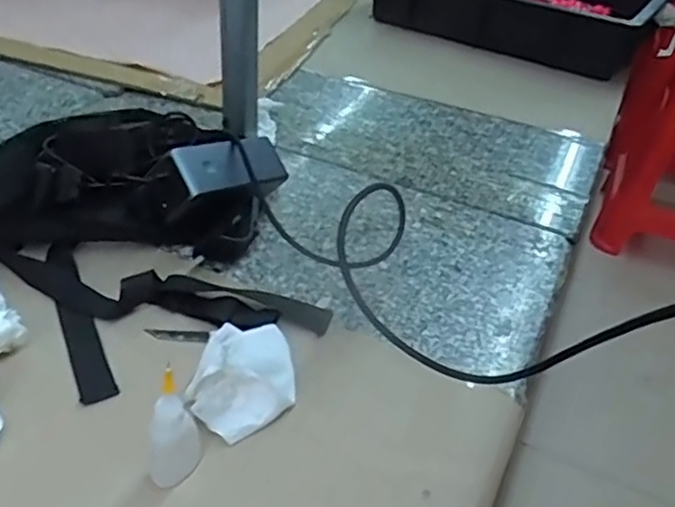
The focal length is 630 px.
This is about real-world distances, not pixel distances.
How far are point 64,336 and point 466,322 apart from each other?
1.054 ft

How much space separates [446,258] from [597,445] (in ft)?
2.889

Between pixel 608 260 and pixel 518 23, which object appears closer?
pixel 518 23

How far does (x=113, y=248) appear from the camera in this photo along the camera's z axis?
1.779 feet

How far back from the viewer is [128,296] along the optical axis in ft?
1.657

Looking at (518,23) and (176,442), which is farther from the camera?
(518,23)

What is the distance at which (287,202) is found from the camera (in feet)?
2.133

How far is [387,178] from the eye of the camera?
730 millimetres

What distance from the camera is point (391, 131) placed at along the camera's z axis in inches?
31.83

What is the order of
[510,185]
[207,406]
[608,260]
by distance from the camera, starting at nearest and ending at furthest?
[207,406] → [510,185] → [608,260]

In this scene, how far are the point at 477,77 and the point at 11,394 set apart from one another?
891mm

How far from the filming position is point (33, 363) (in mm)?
451

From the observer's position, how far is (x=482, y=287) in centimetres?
56.3

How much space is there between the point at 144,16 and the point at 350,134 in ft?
1.797

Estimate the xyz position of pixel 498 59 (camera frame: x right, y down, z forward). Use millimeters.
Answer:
(259, -312, 1034)

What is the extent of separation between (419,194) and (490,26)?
50.0cm

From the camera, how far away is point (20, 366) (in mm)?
445

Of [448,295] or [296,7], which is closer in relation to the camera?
[448,295]

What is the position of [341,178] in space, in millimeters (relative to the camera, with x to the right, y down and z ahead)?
(4, -83, 701)

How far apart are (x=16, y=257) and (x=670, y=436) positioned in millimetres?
1241

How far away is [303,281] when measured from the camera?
55.3 cm

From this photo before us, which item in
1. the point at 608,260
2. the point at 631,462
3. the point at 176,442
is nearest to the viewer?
the point at 176,442

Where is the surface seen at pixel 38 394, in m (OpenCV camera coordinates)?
(-0.208, 0.098, 0.426)
